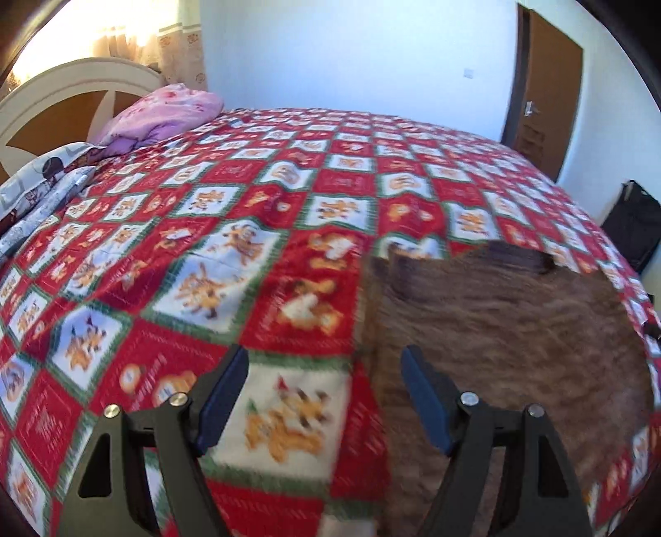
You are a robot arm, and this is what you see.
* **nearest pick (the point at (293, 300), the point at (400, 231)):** The point at (293, 300)
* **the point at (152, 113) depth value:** 63.8 cm
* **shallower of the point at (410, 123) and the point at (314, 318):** The point at (314, 318)
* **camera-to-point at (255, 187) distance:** 34.6 cm
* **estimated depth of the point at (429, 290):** 19.8 cm
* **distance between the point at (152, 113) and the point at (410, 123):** 104.8 cm
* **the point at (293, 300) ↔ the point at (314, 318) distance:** 2.4 cm
